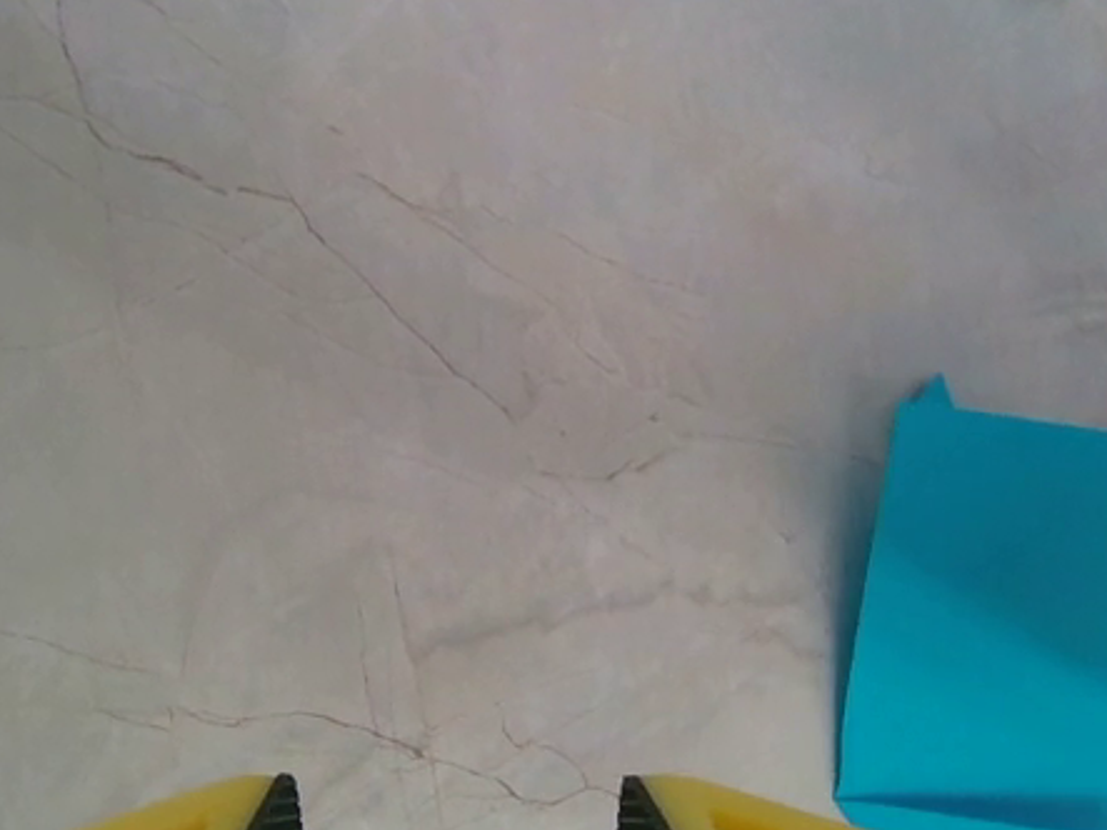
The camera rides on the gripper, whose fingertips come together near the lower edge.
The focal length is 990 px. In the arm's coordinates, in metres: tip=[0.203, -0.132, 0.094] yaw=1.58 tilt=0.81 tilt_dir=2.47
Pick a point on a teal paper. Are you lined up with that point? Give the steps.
Teal paper: at (1000, 641)
Spot straight below the gripper: (186, 734)
Offset right in the image: about 0.201 m
Offset up in the image: about 0.009 m
Image right, in the arm's axes = (cos(yaw), sin(yaw)) = (cos(1.58), sin(1.58)) = (-0.009, 1.000)
Image up, in the arm's axes = (-sin(yaw), cos(yaw)) = (-1.000, -0.009)
Move = offset right * image right + offset up * image up = 0.201 * (-0.009, 1.000) + 0.009 * (-1.000, -0.009) = (-0.011, 0.201) m
Target = tip + move = (0.203, -0.132) + (-0.011, 0.201) = (0.192, 0.069) m
Distance to move = sqrt((-0.011)^2 + 0.201^2) = 0.201 m
Lined up (within 0.02 m)? 0.201 >= 0.02, so no
